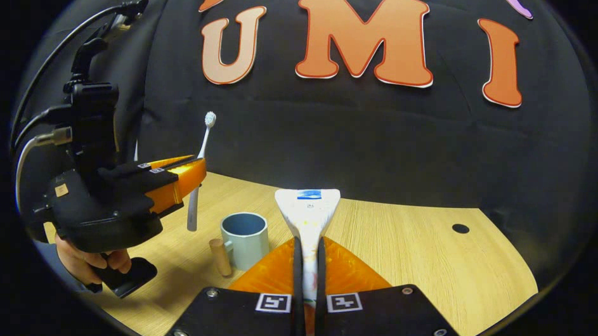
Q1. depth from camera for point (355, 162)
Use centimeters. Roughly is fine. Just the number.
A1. 54

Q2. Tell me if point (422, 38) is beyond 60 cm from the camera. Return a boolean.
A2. false

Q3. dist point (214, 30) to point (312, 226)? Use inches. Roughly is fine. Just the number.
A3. 31

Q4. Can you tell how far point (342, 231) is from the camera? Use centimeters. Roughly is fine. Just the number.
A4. 44

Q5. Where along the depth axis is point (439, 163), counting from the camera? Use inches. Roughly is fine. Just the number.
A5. 18

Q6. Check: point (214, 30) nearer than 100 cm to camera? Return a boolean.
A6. true

